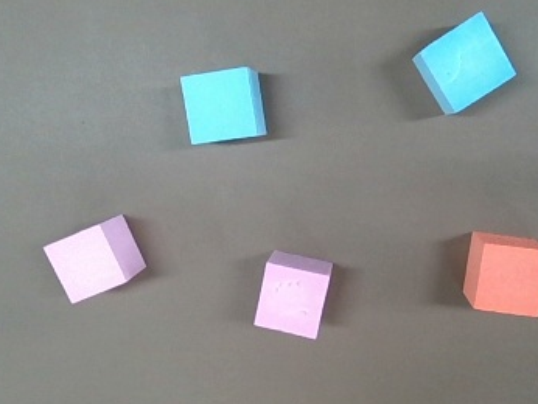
1. To set a block down between the orange block at <509, 268> and the pink block at <94, 260> in the image, which side of the orange block at <509, 268> should it go on, right or left?
left
2. If I push the orange block at <509, 268> from its left side, will it move toward the centre or away from the centre of the photo?
away from the centre
